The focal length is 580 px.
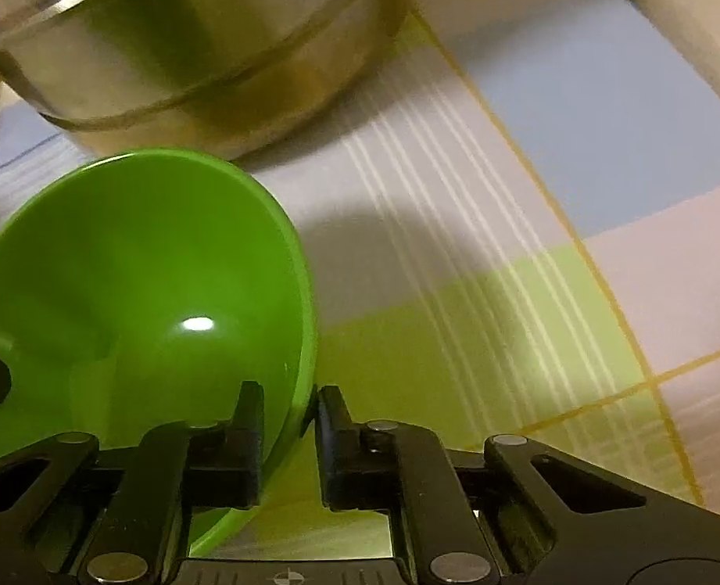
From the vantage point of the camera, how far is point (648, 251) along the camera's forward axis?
0.232 meters

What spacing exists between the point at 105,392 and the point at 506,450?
0.542 ft

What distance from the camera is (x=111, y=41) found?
211mm

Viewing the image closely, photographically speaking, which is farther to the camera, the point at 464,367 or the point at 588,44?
the point at 588,44

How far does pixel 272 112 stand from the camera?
27.1cm

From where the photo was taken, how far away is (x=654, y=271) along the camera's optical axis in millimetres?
228

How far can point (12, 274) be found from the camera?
180 millimetres

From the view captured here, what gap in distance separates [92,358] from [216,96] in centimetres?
12.9

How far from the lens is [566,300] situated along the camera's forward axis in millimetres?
235

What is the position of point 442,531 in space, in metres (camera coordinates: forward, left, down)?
(0.068, -0.011, 0.029)

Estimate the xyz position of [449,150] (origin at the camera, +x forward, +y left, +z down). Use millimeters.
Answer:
(280, -45, -69)

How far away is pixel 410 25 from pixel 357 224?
136 mm

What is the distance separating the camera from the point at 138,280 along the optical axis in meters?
0.202

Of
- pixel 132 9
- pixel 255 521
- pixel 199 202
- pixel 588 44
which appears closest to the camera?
pixel 199 202

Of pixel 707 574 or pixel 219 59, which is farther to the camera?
pixel 219 59

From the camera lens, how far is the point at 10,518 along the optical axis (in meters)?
0.060

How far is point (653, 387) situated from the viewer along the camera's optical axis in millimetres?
210

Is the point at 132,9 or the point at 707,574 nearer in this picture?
the point at 707,574

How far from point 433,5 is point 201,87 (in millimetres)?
163

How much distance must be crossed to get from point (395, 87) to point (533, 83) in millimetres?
75

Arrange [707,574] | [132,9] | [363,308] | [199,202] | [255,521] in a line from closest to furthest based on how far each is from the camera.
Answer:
[707,574] → [199,202] → [132,9] → [255,521] → [363,308]

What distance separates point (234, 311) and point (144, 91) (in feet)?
0.383

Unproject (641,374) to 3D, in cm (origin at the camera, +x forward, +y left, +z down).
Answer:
(21.4, -11.3, 3.3)
